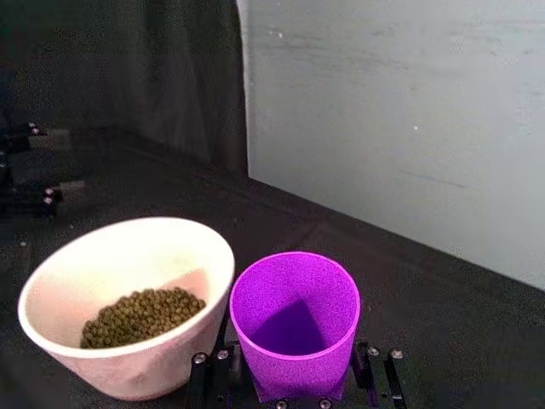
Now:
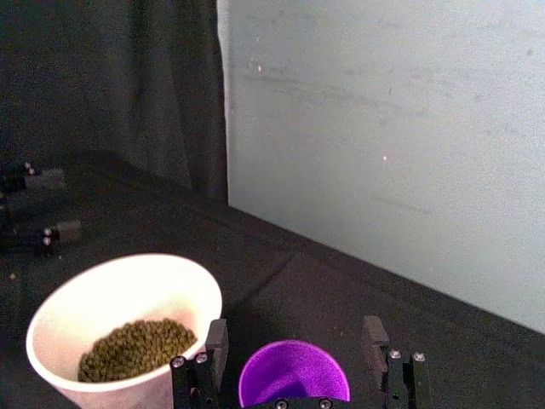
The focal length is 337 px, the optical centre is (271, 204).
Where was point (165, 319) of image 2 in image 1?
[176, 289]
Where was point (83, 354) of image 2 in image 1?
[87, 322]
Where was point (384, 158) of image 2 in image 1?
[415, 127]
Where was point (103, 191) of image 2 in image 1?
[118, 163]
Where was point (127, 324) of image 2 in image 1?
[135, 292]
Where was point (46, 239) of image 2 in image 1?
[47, 199]
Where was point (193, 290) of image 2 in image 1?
[205, 256]
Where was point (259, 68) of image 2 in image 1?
[280, 35]
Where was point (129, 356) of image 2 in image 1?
[135, 325]
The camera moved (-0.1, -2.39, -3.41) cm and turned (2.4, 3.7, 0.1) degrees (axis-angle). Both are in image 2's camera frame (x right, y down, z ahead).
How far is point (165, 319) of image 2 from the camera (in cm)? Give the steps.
Match in image 1: (176, 289)
Lens distortion: small
With the camera's turn undone = (176, 289) rotated by (-2.4, -3.7, -0.1) degrees = (151, 306)
Shift in x = 151 - 165 = -14 px
Pixels from centre = 151 - 271 = -120 px
Depth = (focal length · move right - pixels from centre · move ahead) / shift = (337 · (-0.1) - (-120) · (-3.41)) / (-14) = (-33.7 - 409.2) / (-14) = -442.9 / (-14) = 31.6 cm
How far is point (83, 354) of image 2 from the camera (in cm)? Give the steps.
Match in image 1: (87, 322)
Lens distortion: small
With the camera's turn undone = (87, 322) rotated by (-2.4, -3.7, -0.1) degrees = (55, 343)
Shift in x = 55 - 83 = -28 px
Pixels from centre = 55 - 271 = -216 px
Depth = (focal length · move right - pixels from centre · move ahead) / shift = (337 · (-0.1) - (-216) · (-3.41)) / (-28) = (-33.7 - 736.56) / (-28) = -770.26 / (-28) = 27.5 cm
